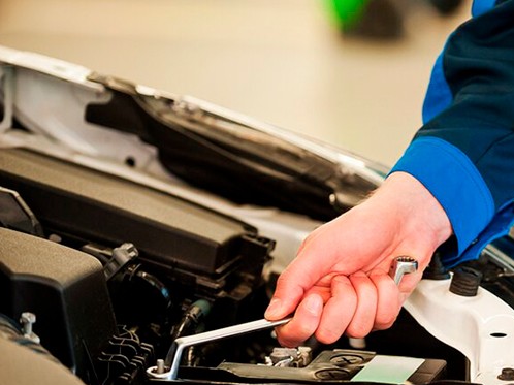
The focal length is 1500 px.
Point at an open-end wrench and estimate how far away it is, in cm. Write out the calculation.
Location: (244, 328)
Edges: (147, 370), (417, 262)
Size in pixels = √((417 − 147)² + (370 − 262)²) = 291 px
Physical size ≈ 19.6 cm
Distance = focal length × physical size ÷ size in pixels = 1500 × 19.6 ÷ 291 = 101.0 cm
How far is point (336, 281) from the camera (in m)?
1.09
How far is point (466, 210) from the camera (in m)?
1.18
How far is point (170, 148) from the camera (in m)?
1.37
